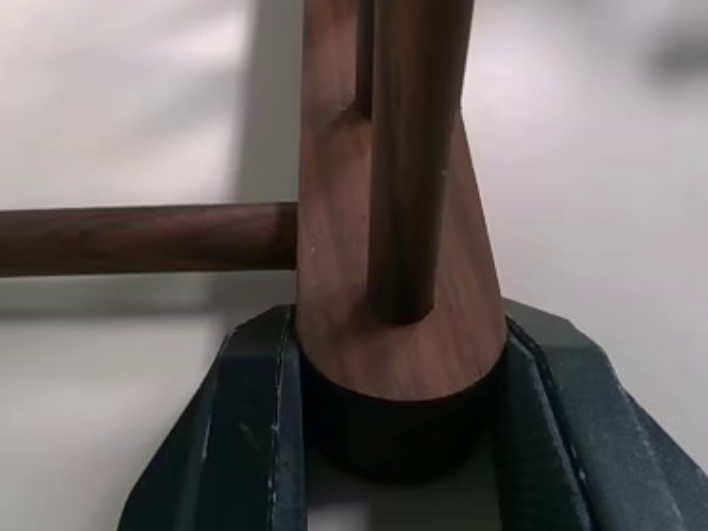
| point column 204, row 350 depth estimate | 10.4 centimetres |
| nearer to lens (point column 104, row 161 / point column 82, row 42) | point column 104, row 161 |
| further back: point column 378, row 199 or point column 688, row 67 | point column 688, row 67 |
